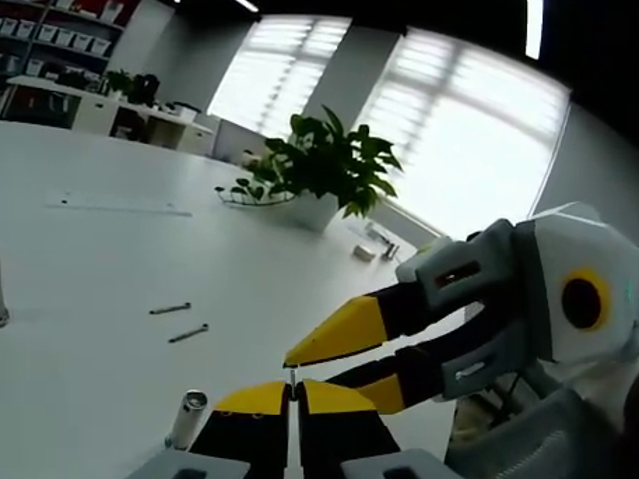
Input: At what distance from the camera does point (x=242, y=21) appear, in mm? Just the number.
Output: 3684
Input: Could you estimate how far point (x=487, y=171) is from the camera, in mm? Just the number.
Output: 2115
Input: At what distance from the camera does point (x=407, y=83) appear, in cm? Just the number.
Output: 245.2
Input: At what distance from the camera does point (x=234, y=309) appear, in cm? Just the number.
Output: 33.8
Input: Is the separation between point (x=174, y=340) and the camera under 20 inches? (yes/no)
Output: Yes.
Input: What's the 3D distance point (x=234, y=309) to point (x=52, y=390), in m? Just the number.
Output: 0.233
